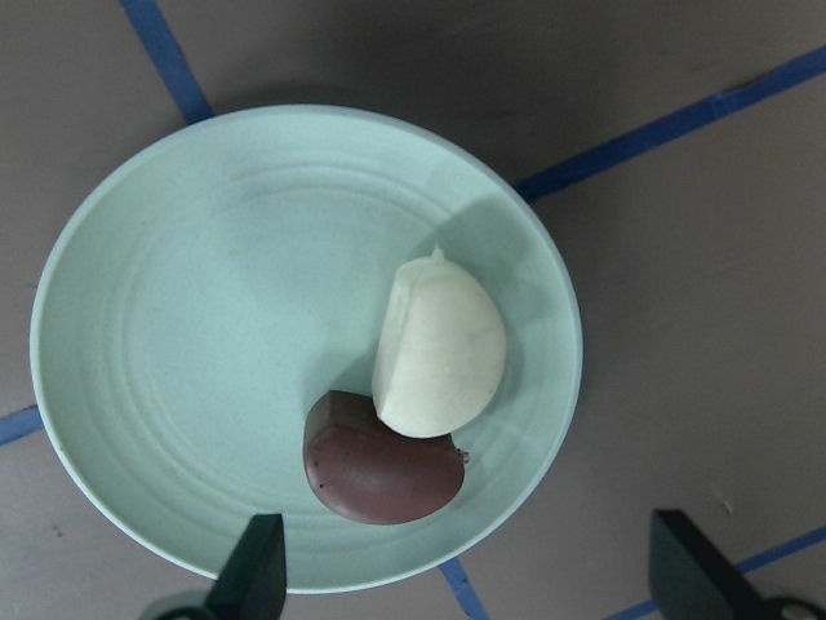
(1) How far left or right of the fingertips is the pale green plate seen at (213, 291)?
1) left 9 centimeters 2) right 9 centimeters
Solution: 1
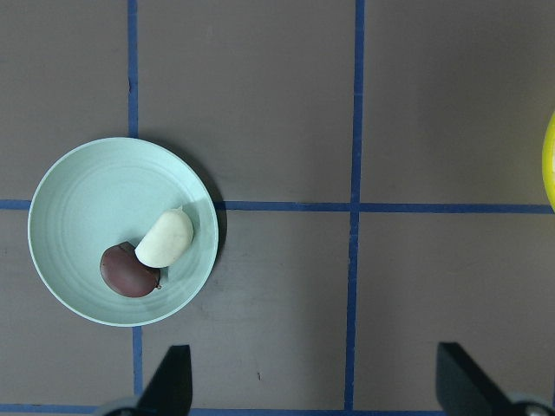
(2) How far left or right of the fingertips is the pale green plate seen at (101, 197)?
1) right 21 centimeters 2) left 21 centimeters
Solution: 2
